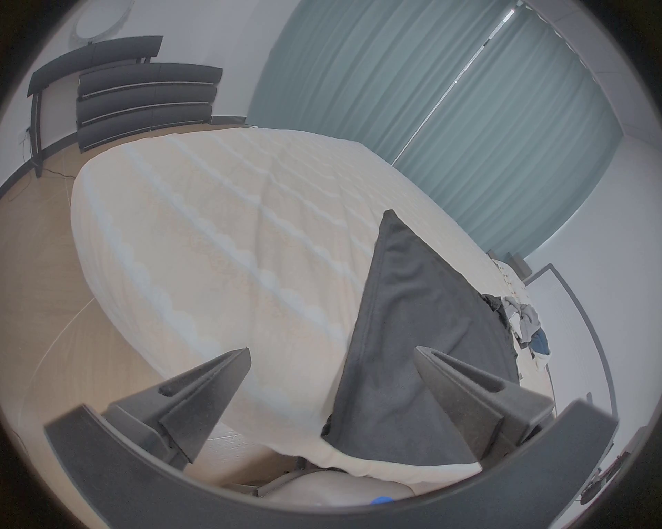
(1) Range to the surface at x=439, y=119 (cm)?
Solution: about 103 cm
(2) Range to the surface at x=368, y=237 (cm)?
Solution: about 30 cm
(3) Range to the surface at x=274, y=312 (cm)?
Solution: about 14 cm
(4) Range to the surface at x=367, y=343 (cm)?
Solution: about 16 cm
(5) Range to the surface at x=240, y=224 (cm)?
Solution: about 18 cm
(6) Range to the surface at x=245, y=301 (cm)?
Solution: about 13 cm
